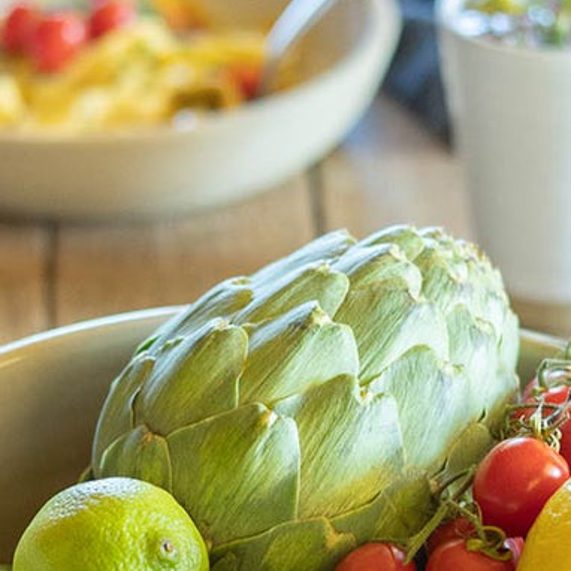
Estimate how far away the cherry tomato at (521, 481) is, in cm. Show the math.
Opposite edges: (545, 441), (484, 524)
Real span ≈ 3.2 cm
Apparent span = sqrt((545 - 484)^2 + (524 - 441)^2) = 103 px
Focal length ≈ 1960 px
Depth = focal length * real span / apparent span = 1960 * 3.2 / 103 = 60.9 cm
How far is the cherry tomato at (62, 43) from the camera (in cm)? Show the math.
Opposite edges: (55, 12), (55, 73)
Real span ≈ 3.7 cm
Apparent span = 73 - 12 = 61 px
Depth = focal length * real span / apparent span = 1960 * 3.7 / 61 = 118.9 cm
